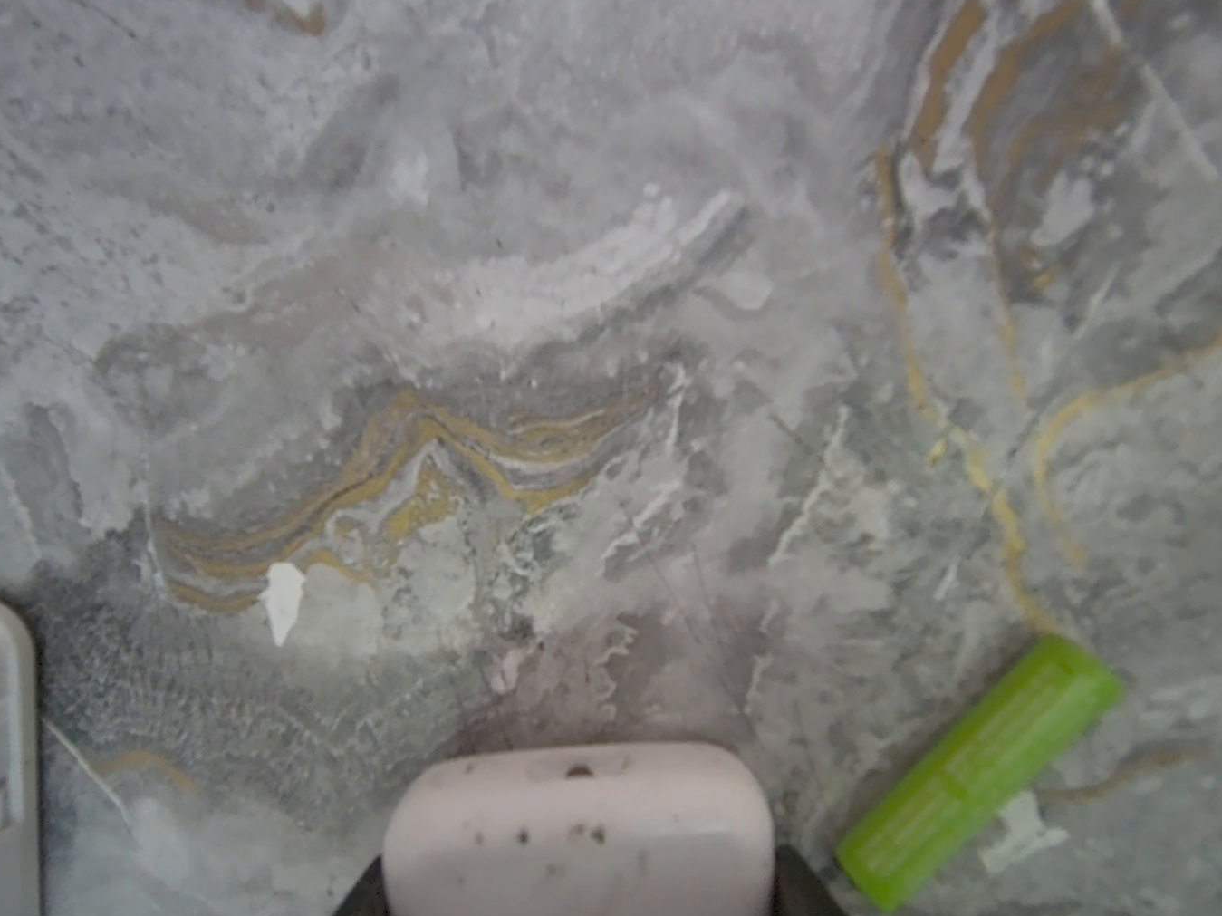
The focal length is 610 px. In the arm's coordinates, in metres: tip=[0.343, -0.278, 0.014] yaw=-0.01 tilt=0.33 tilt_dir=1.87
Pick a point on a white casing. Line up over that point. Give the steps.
White casing: pixel (578, 871)
Spot straight below the gripper: (575, 892)
Error right in the picture ~ 0.002 m
Error up in the picture ~ 0.014 m
Picture right, in the arm's axes = (cos(yaw), sin(yaw)) = (cos(-0.01), sin(-0.01)) = (1.000, -0.010)
Picture up, in the arm's axes = (-sin(yaw), cos(yaw)) = (0.010, 1.000)
Move = error right * picture right + error up * picture up = 0.002 * (1.000, -0.010) + 0.014 * (0.010, 1.000) = (0.002, 0.014) m
New position = tip + move = (0.343, -0.278) + (0.002, 0.014) = (0.345, -0.264) m
Distance to move = sqrt(0.002**2 + 0.014**2) = 0.014 m
Already lined up (within 0.02 m)? 0.014 < 0.02, so yes
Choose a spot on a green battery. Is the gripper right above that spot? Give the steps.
Green battery: pixel (1062, 689)
Spot straight below the gripper: (575, 892)
Error right in the picture ~ 0.064 m
Error up in the picture ~ 0.035 m
Picture right, in the arm's axes = (cos(yaw), sin(yaw)) = (cos(-0.01), sin(-0.01)) = (1.000, -0.010)
Picture up, in the arm's axes = (-sin(yaw), cos(yaw)) = (0.010, 1.000)
Move = error right * picture right + error up * picture up = 0.064 * (1.000, -0.010) + 0.035 * (0.010, 1.000) = (0.064, 0.034) m
New position = tip + move = (0.343, -0.278) + (0.064, 0.034) = (0.407, -0.244) m
Distance to move = sqrt(0.064**2 + 0.034**2) = 0.072 m
Lined up (within 0.02 m)? 0.072 >= 0.02, so no
